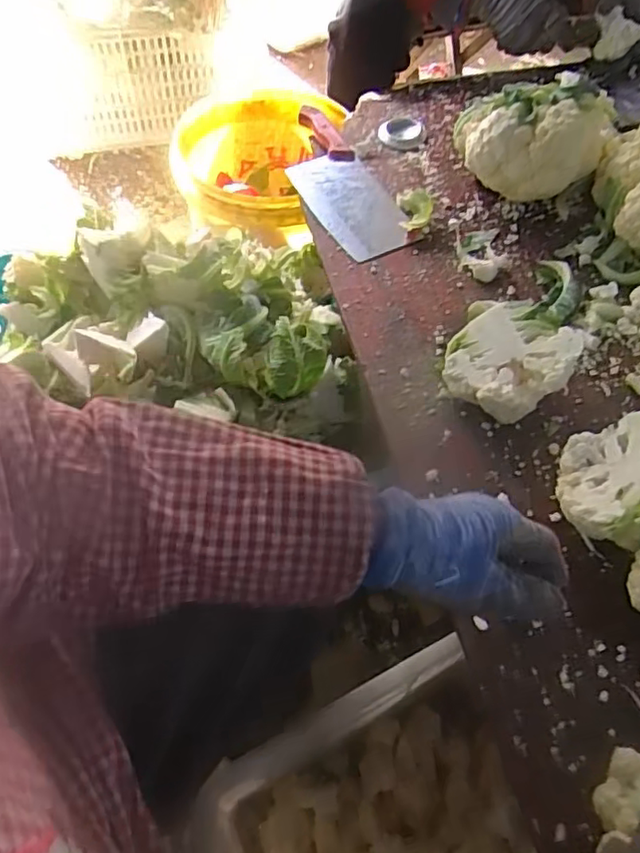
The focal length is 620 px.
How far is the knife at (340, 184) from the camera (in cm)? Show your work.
Opposite edges: (300, 112), (408, 244)
Physical size across the line of sight ≈ 20.8 cm
Size in the image = √((408 - 300)² + (244 - 112)²) = 171 px
Distance from the camera = focal length · physical size / size in the image = 620 · 20.8 / 171 = 75.4 cm
